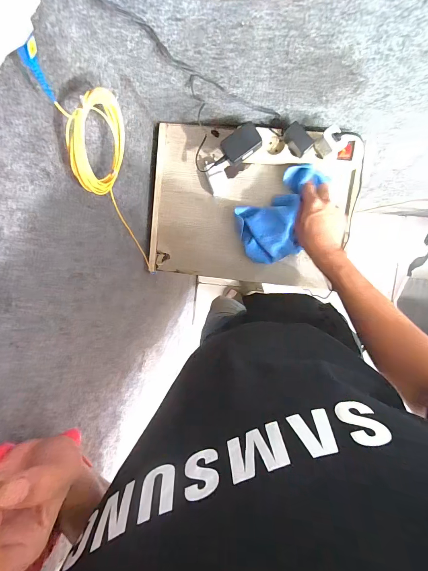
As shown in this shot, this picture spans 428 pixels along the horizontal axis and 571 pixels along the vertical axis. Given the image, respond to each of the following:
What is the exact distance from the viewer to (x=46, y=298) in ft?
1.004

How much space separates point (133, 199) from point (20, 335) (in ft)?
1.046

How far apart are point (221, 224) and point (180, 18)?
334 millimetres

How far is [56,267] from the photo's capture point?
1.042 feet

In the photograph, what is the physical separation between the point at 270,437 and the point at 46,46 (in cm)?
39.9

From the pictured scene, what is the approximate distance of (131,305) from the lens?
557 millimetres

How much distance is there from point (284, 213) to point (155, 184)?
266 millimetres

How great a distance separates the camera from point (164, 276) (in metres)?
0.799

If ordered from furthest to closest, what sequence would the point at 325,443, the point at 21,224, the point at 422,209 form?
the point at 422,209 > the point at 21,224 > the point at 325,443

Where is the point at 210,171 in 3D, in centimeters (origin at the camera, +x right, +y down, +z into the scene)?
(-0.7, -22.2, 55.5)

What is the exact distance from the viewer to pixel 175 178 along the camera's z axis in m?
0.576

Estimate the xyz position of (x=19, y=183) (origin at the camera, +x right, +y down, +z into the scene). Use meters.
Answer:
(-0.171, -0.089, 0.251)

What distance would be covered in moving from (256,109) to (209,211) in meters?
0.197

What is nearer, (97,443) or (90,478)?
(90,478)

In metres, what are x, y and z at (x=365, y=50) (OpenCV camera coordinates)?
(0.170, -0.265, 0.322)

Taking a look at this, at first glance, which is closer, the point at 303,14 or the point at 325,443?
the point at 325,443

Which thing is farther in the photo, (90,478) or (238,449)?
(90,478)

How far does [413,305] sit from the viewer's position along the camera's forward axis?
52.09 inches

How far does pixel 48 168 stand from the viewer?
283 mm

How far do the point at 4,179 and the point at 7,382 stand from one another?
0.181 m

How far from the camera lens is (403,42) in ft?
0.998

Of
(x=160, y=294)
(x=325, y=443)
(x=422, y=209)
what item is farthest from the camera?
(x=422, y=209)

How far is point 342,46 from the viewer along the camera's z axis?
0.320 metres
